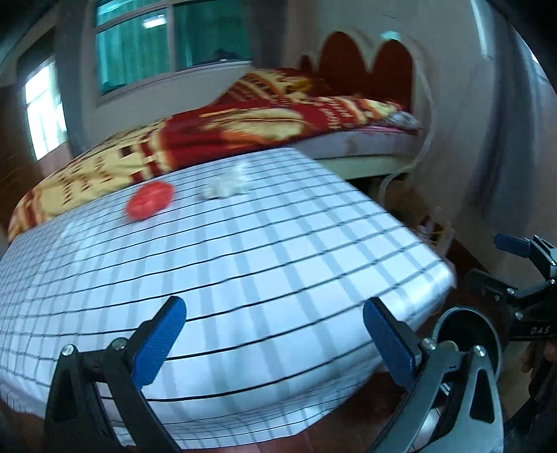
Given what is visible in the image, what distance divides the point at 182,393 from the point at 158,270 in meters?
0.156

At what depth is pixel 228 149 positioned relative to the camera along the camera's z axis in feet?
1.809

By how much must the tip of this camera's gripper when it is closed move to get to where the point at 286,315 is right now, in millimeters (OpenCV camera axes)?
(13, 34, 50)

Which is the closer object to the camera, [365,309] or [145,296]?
[365,309]

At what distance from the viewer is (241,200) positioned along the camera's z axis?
350mm

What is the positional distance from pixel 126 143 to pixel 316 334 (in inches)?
27.76

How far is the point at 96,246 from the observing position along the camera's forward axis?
29.1cm

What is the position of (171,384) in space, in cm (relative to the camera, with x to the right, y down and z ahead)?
(-8.4, 12.2, 13.2)

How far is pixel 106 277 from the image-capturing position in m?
0.231

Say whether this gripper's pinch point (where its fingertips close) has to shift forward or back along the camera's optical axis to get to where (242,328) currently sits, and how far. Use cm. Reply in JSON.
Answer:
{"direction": "forward", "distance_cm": 4.4}

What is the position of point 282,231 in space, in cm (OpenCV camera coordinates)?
(1.4, -0.7, 27.4)

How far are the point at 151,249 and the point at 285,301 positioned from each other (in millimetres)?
207

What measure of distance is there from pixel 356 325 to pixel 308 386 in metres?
0.067

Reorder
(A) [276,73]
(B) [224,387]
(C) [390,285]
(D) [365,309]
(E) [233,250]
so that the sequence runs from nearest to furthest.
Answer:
1. (D) [365,309]
2. (B) [224,387]
3. (C) [390,285]
4. (E) [233,250]
5. (A) [276,73]

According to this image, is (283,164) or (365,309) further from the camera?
(283,164)

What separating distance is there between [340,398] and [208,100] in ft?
7.116

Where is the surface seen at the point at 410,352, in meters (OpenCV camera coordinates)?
(0.052, 0.043, 0.059)

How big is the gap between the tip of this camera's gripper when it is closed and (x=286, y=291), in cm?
7.5

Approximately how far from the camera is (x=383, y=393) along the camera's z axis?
1.337 ft

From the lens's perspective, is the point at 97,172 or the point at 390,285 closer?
the point at 390,285

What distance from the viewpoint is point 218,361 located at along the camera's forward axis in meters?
0.150

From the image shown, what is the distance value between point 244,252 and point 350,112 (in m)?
0.682

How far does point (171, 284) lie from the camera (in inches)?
8.65

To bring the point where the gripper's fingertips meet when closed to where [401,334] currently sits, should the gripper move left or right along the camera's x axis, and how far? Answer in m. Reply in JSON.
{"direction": "right", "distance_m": 0.054}

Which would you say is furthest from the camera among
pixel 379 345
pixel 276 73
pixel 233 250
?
pixel 276 73

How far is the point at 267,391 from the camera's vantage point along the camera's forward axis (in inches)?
5.40

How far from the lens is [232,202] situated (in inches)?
13.71
